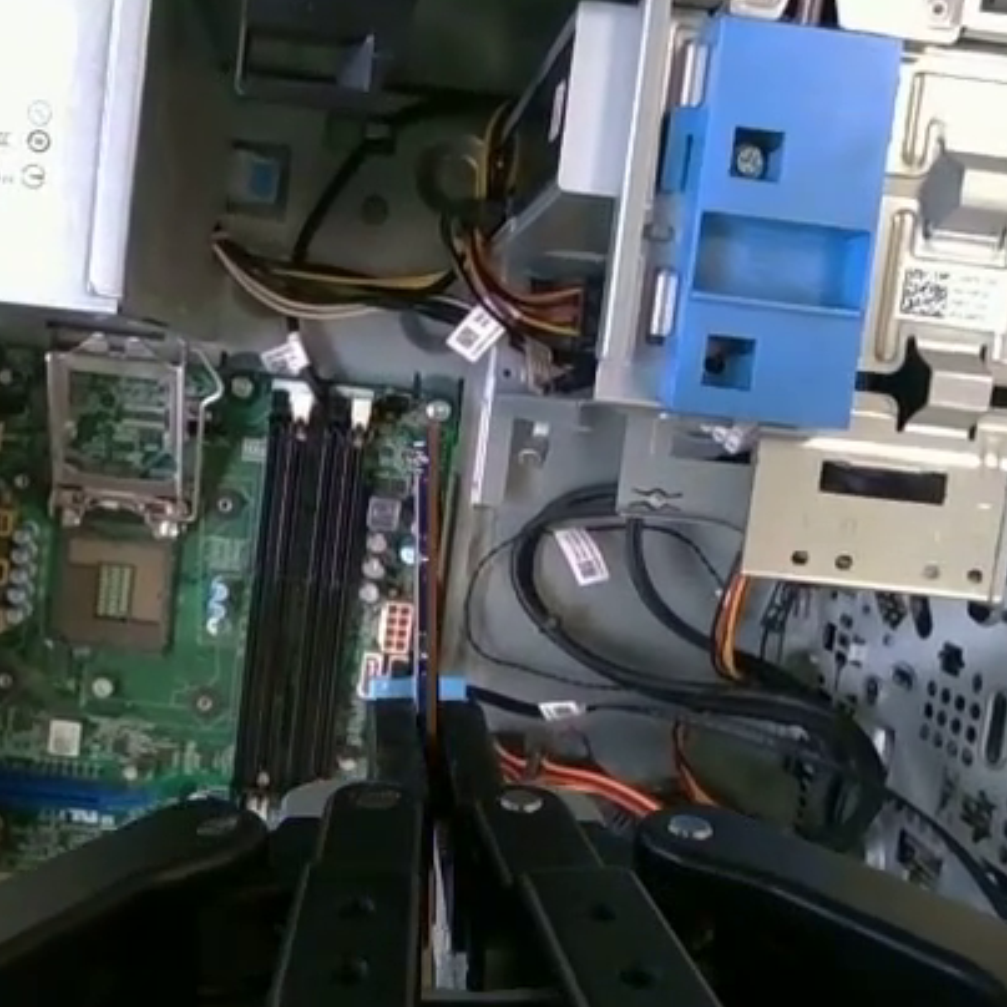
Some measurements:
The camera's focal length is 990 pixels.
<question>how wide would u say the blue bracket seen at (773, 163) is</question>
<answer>Approximately 44 mm</answer>
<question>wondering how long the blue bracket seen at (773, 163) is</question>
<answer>Approximately 81 mm</answer>
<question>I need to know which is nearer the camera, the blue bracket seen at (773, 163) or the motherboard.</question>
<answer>The blue bracket</answer>
